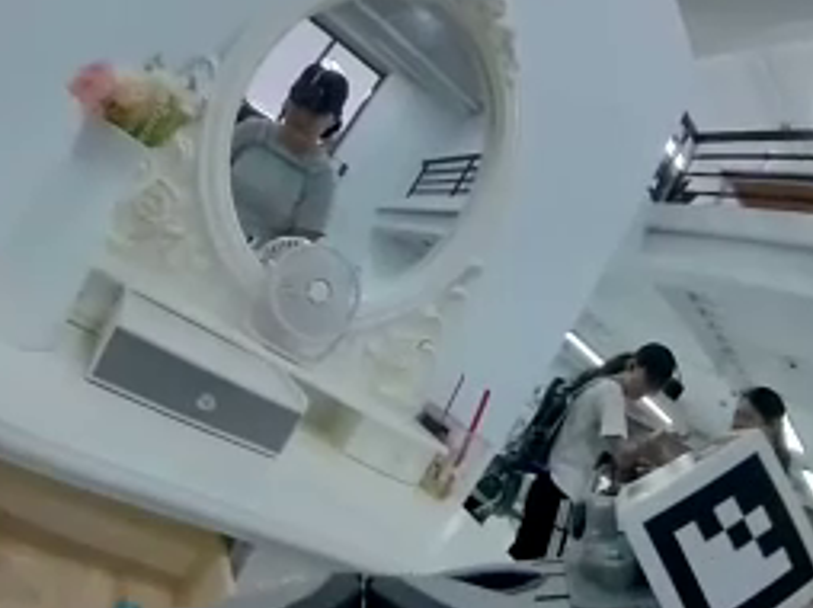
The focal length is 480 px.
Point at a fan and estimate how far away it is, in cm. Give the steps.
Location: (308, 302)
Endpoints: (301, 356), (313, 241)
Span in the image = sqrt((313 - 301)^2 + (356 - 241)^2) = 116 px
Physical span: about 17.7 cm
Distance = focal length * physical span / span in the image = 480 * 17.7 / 116 = 73.2 cm
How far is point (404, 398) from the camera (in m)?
0.931
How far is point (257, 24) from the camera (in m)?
0.664
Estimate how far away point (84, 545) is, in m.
0.422
